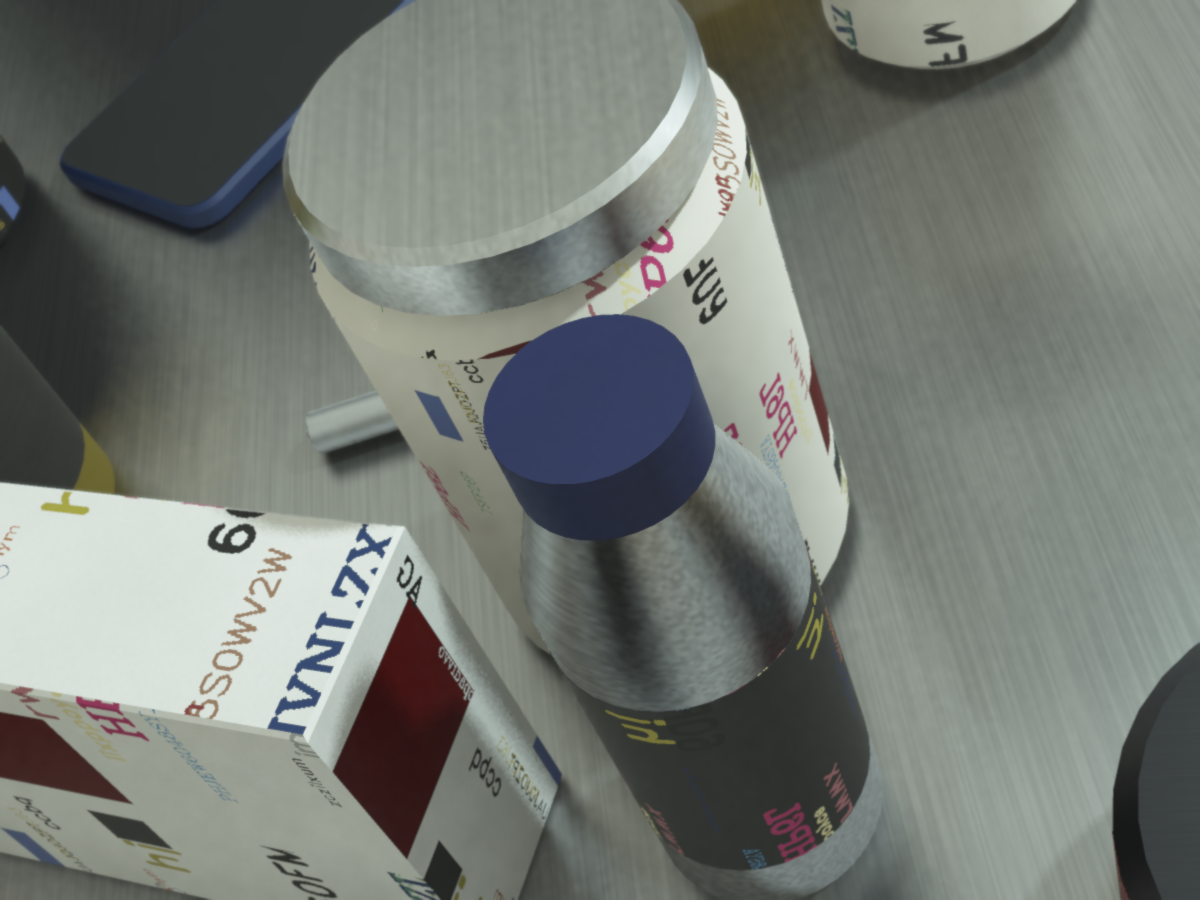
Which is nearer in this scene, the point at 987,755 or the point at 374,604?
the point at 374,604

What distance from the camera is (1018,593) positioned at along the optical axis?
1.083 feet

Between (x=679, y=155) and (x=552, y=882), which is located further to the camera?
(x=552, y=882)

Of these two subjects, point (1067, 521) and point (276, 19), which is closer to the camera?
point (1067, 521)

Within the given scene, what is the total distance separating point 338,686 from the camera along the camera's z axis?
256 mm

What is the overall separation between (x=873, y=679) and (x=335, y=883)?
109 millimetres

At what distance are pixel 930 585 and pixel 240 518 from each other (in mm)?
139

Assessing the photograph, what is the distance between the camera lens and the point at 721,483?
0.238 meters

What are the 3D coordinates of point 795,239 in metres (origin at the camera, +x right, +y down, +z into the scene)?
(0.047, -0.051, 0.408)

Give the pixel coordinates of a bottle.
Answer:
(684,610)

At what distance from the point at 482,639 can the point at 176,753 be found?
0.099m

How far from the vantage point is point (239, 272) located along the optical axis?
46.1 centimetres

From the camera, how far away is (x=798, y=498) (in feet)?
1.043

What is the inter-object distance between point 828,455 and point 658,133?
97 mm

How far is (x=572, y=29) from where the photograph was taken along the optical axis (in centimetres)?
27.6

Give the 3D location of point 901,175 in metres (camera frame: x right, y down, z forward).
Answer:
(0.073, -0.067, 0.411)

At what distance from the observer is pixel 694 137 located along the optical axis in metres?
0.261

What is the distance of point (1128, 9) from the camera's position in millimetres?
425
